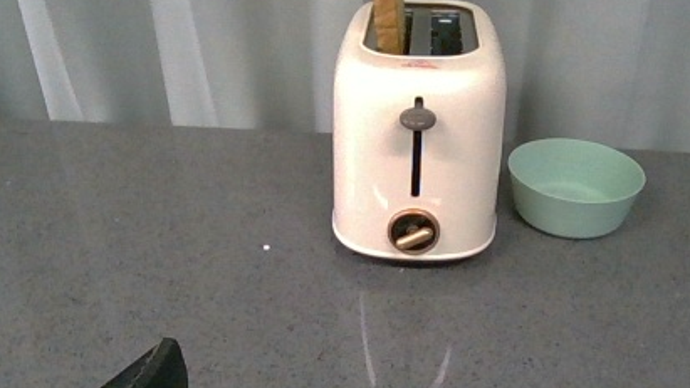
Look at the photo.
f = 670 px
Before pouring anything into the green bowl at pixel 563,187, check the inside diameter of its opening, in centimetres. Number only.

11.9

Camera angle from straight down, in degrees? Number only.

62

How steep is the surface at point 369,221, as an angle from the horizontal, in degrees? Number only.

89

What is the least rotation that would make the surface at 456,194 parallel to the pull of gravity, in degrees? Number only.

1

